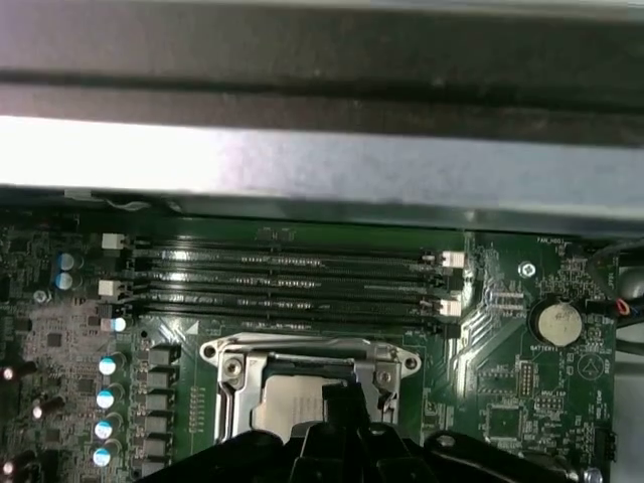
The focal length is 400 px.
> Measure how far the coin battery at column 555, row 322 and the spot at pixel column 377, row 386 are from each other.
8.6 centimetres
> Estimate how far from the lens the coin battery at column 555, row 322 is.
17.9 centimetres
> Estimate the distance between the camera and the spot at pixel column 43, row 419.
18.7 centimetres
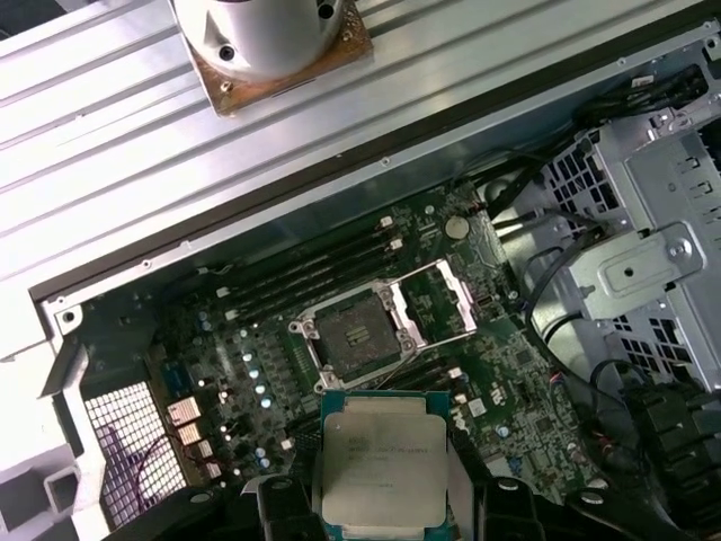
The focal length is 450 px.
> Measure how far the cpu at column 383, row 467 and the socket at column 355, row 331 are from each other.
22.7 centimetres
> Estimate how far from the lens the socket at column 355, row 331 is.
37.8 centimetres
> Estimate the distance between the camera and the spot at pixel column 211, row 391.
37.9 centimetres
